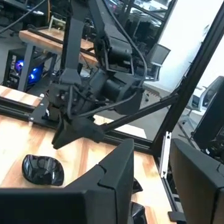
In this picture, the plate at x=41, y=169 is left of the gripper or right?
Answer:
Looks like left.
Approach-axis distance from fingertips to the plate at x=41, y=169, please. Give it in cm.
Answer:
About 26.7 cm, forward only.
